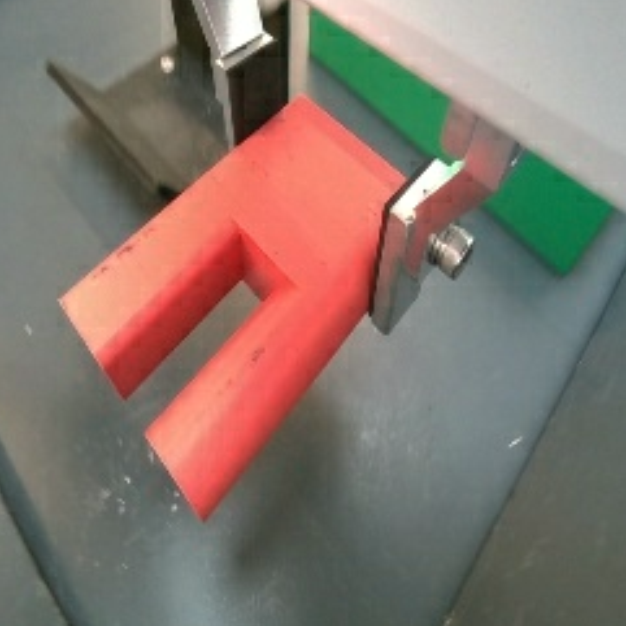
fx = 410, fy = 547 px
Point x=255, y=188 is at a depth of 0.133 m.
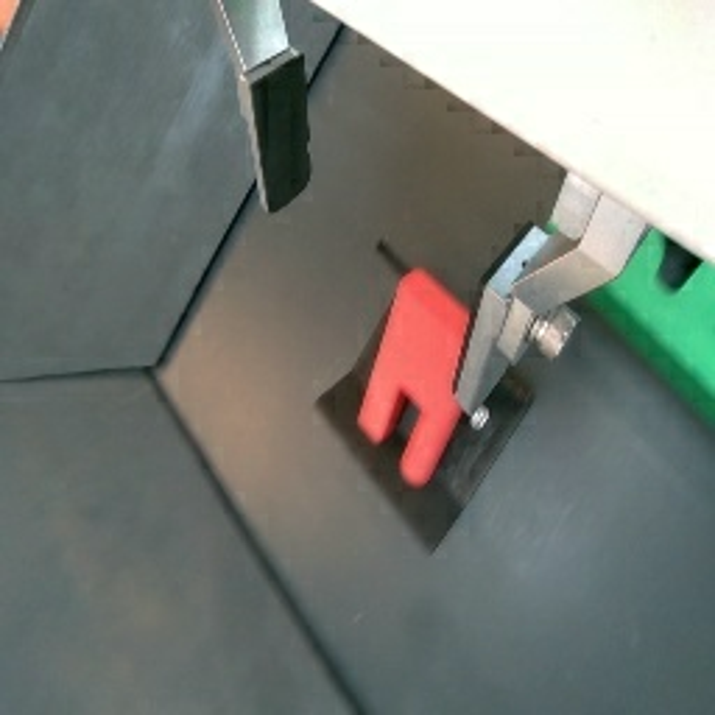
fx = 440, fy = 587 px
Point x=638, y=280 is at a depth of 0.248 m.
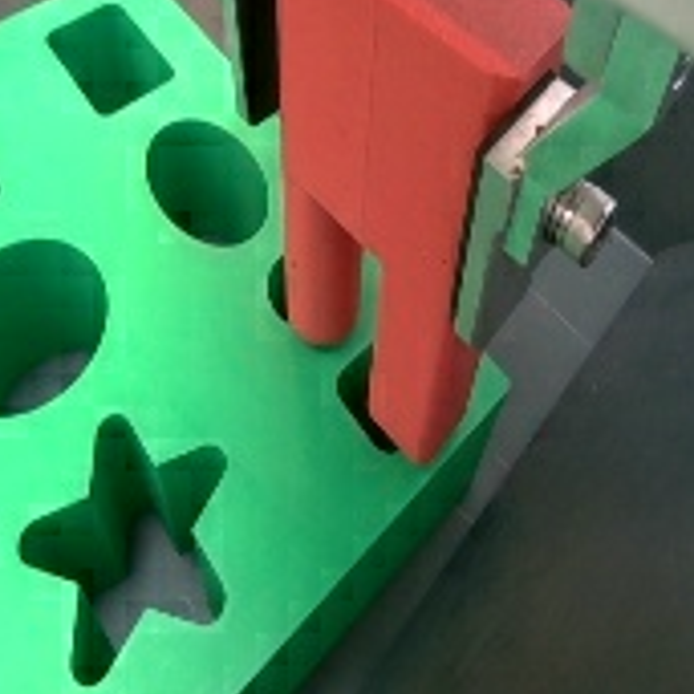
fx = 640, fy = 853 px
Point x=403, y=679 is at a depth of 0.193 m.
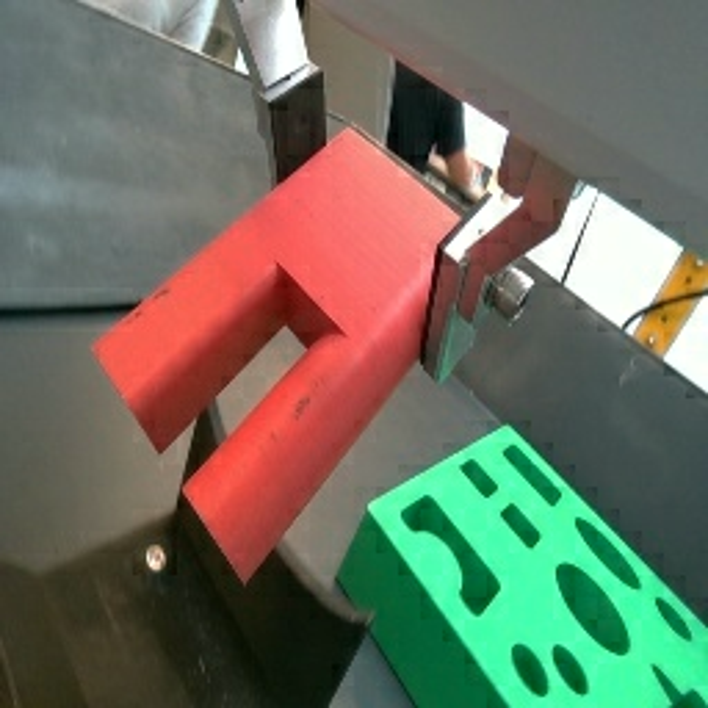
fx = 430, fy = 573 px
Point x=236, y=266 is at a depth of 0.127 m.
